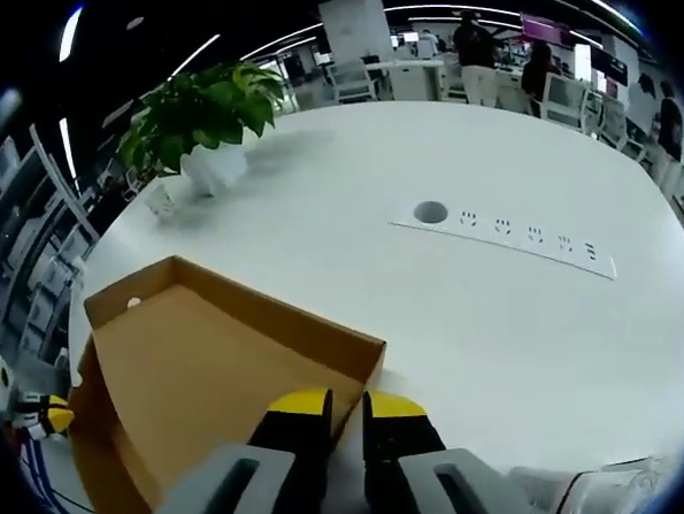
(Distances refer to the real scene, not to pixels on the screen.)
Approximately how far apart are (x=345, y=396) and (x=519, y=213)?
28.1cm

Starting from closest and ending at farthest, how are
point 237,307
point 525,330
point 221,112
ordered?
point 525,330, point 237,307, point 221,112

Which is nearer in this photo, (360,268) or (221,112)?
(360,268)

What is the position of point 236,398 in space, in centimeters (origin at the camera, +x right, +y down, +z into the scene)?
(-7.8, 10.1, 14.3)

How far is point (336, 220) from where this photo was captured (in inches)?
12.02

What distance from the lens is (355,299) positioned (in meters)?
0.221

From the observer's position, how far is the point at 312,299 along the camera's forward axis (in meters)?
0.233

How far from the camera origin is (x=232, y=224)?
373 mm

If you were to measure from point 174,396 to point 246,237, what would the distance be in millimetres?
240

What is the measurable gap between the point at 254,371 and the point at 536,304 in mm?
249

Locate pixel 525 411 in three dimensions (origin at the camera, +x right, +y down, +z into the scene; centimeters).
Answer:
(13.6, 11.0, 11.3)

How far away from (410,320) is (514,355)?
0.311 ft

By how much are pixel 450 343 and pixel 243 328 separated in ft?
0.600

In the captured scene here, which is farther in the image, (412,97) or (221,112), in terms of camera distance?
(412,97)

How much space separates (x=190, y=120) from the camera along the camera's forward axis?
1.082ft

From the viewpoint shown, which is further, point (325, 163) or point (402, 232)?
point (325, 163)

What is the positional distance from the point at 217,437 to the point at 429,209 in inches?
12.07

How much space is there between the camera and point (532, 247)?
0.204 metres

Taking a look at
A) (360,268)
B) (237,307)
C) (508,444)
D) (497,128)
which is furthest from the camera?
(497,128)

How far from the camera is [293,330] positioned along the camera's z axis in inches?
6.91

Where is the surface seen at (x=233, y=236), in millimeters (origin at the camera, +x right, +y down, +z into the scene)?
(-165, -34, 347)

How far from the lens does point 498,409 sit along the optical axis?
0.123 metres

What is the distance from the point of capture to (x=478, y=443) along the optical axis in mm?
111
